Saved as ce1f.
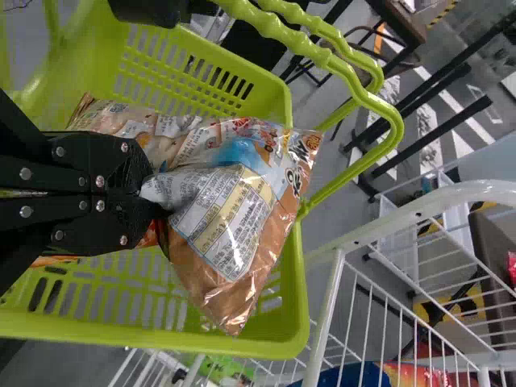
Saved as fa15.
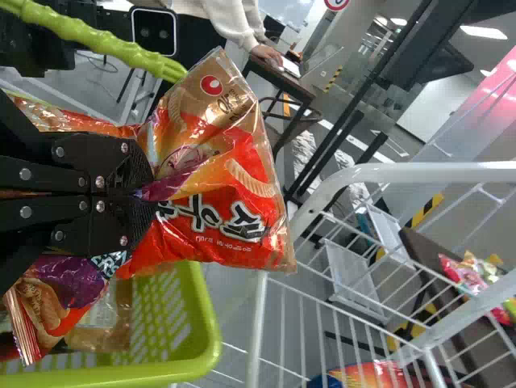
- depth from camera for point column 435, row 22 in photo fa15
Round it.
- 65 inches or so.
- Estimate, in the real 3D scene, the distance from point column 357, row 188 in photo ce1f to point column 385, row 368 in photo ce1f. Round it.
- My estimate is 75 inches.
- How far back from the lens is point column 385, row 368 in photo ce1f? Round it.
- Looks like 14 inches.
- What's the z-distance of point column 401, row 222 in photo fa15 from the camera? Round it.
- Roughly 89 inches.
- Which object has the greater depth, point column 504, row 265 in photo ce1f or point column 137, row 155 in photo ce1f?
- Point column 504, row 265 in photo ce1f is the more distant one.
